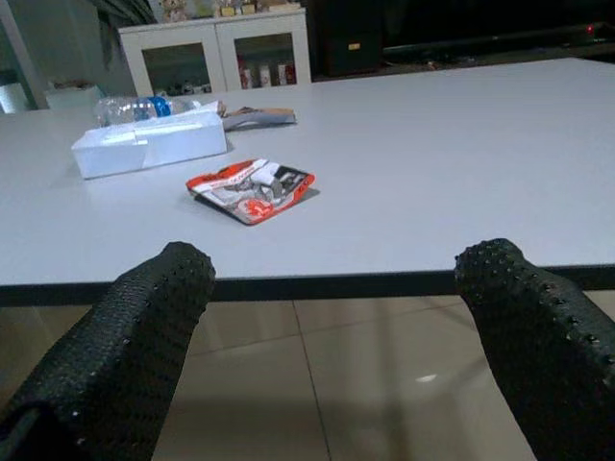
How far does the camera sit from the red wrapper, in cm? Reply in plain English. Approximately 31.3 cm.
